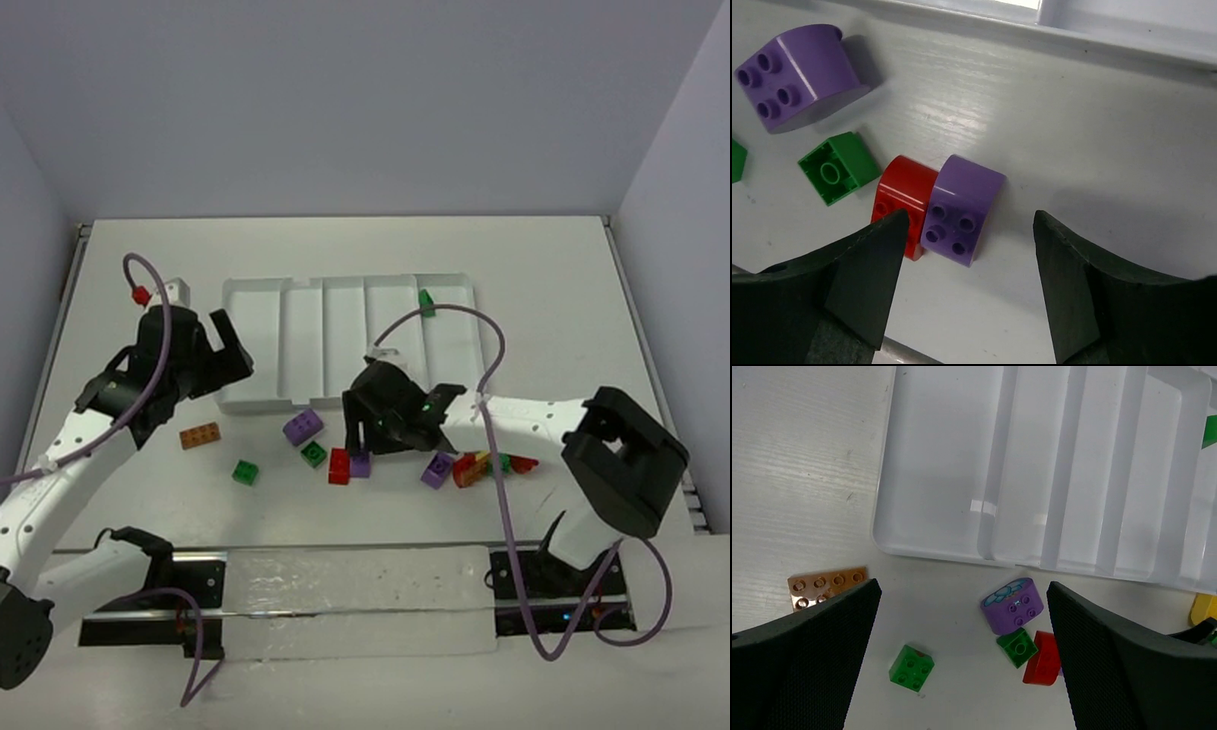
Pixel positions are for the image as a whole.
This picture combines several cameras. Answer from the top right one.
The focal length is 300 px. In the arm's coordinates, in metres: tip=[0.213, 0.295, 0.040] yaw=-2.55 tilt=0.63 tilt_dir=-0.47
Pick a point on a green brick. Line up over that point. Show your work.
Green brick: pixel (838, 167)
Spot straight below the gripper: (974, 212)
Error right in the image ≈ -0.079 m
Error up in the image ≈ 0.019 m
Image right, in the arm's axes = (cos(yaw), sin(yaw)) = (cos(-2.55), sin(-2.55)) = (-0.830, -0.558)
Image up, in the arm's axes = (-sin(yaw), cos(yaw)) = (0.558, -0.830)
Move = error right × image right + error up × image up = -0.079 × (-0.830, -0.558) + 0.019 × (0.558, -0.830) = (0.076, 0.028) m
Target = tip + move = (0.213, 0.295) + (0.076, 0.028) = (0.289, 0.323) m
Length of the move = √(0.076² + 0.028²) = 0.081 m
Already lined up (within 0.02 m)? 0.081 ≥ 0.02, so no
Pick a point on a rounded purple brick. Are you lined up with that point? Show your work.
Rounded purple brick: pixel (796, 75)
Spot straight below the gripper: (974, 212)
Error right in the image ≈ -0.075 m
Error up in the image ≈ 0.068 m
Image right, in the arm's axes = (cos(yaw), sin(yaw)) = (cos(-2.55), sin(-2.55)) = (-0.830, -0.558)
Image up, in the arm's axes = (-sin(yaw), cos(yaw)) = (0.558, -0.830)
Move = error right × image right + error up × image up = -0.075 × (-0.830, -0.558) + 0.068 × (0.558, -0.830) = (0.100, -0.015) m
Target = tip + move = (0.213, 0.295) + (0.100, -0.015) = (0.313, 0.280) m
Length of the move = √(0.100² + (-0.015)²) = 0.101 m
Lined up (within 0.02 m)? 0.101 ≥ 0.02, so no
